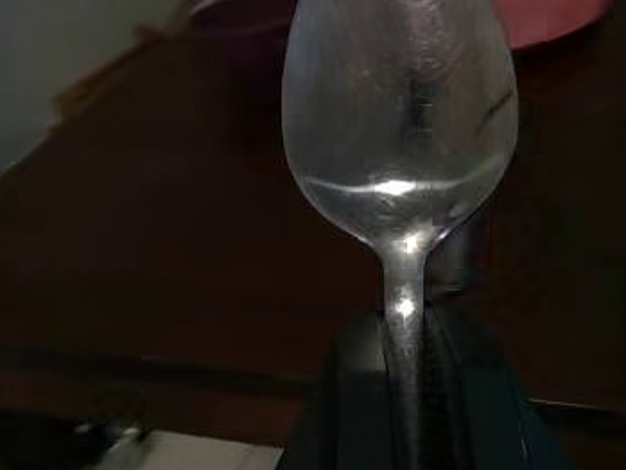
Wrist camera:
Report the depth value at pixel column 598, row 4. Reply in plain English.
55.0cm from the camera.

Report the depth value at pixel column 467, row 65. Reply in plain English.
12.7cm from the camera.

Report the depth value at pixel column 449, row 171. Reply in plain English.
12.7cm from the camera.

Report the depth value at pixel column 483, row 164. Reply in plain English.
12.9cm from the camera.

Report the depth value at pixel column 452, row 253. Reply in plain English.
14.4cm from the camera.

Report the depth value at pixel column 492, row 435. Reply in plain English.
7.7cm from the camera.

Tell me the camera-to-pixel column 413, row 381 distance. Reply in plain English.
Looks like 9.4cm.

